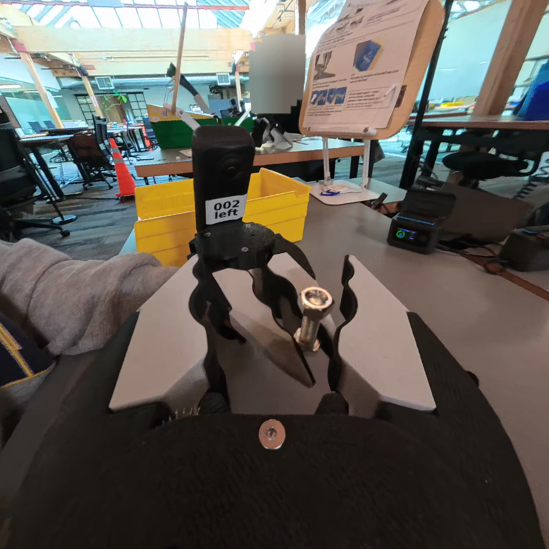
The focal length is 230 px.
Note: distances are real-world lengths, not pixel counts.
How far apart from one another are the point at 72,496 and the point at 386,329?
0.295 ft

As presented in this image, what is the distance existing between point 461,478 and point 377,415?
0.02m

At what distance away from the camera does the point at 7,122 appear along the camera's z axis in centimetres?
179.8

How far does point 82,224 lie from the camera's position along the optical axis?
2.53m

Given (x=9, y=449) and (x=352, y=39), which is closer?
(x=9, y=449)

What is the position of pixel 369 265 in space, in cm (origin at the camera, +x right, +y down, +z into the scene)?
(15.5, -1.5, 37.5)

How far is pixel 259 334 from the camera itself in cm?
13.7

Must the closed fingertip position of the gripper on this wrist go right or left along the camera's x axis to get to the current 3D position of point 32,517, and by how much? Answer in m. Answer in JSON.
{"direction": "left", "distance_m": 0.044}

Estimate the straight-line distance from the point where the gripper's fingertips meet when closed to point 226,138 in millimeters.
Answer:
87

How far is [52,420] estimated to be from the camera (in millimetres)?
203

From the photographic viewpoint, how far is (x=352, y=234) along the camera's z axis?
467 millimetres

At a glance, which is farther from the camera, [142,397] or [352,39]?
[352,39]

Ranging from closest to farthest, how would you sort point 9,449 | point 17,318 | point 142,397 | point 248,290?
point 142,397
point 248,290
point 9,449
point 17,318

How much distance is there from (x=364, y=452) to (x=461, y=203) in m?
0.59

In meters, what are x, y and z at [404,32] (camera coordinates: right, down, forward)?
(0.261, -0.486, 0.463)

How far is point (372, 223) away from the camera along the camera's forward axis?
50.8 centimetres

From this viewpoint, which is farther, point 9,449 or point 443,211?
point 443,211

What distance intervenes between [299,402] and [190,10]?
7.58m

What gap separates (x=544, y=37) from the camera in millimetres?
2784

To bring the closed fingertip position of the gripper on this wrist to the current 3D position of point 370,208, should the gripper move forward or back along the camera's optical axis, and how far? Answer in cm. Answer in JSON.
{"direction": "forward", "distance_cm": 42.3}

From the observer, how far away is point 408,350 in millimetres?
73

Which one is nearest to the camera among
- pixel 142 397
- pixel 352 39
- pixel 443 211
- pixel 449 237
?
pixel 142 397

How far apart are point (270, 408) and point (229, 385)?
0.147ft

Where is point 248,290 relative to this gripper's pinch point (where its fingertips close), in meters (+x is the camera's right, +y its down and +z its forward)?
(-0.018, 0.025, 0.007)

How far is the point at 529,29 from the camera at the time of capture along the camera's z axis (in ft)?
5.83

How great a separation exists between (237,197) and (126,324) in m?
0.15

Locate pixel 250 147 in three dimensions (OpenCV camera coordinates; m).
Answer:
(-0.017, -0.092, 0.167)
